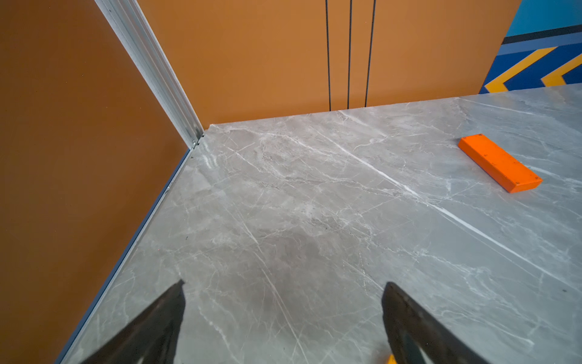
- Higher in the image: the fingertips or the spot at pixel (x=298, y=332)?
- The fingertips are higher in the image.
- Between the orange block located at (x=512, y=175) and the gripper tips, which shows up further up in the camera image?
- In the camera image, the orange block located at (x=512, y=175) appears further up.
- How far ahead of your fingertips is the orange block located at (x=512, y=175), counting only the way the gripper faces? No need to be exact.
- It's 15 centimeters.
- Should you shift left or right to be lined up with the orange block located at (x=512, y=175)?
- Right!
